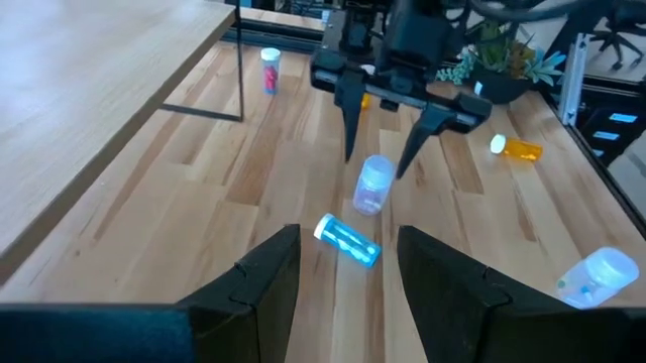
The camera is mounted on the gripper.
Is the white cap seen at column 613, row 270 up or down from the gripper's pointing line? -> down
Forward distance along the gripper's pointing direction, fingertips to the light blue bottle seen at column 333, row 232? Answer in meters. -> roughly 0.185 m
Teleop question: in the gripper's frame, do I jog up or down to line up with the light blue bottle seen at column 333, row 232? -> down
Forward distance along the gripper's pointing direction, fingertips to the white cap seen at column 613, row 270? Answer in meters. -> roughly 0.136 m
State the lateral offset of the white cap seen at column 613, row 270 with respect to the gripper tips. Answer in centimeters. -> right by 23.3 cm
